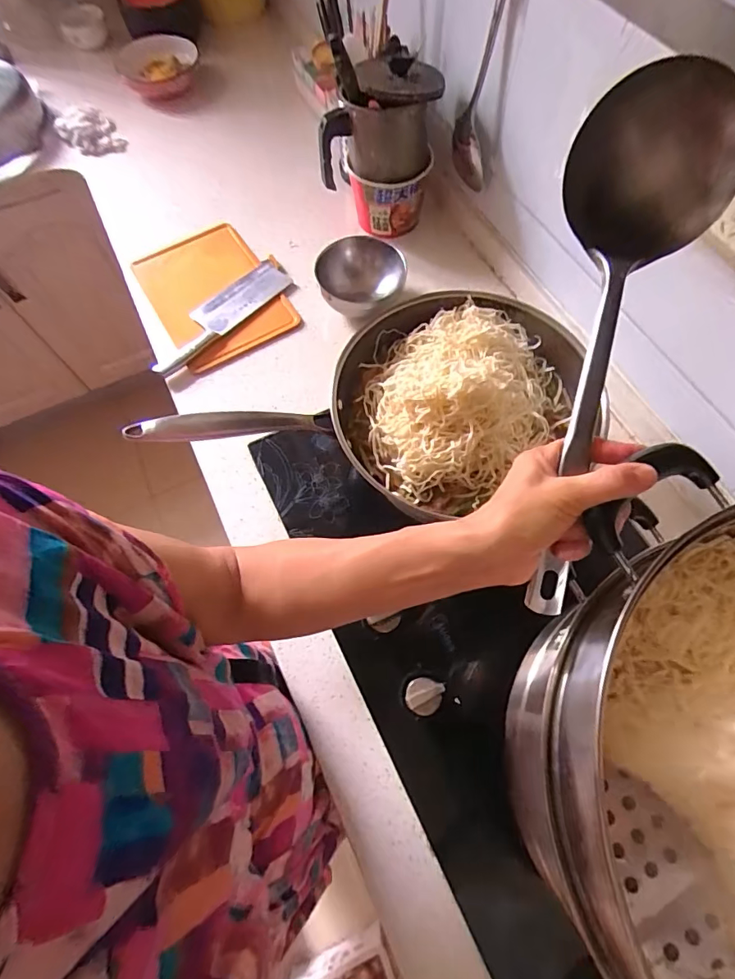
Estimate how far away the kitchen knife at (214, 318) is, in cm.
78.1
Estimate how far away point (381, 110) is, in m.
0.662
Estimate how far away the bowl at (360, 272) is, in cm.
75.9
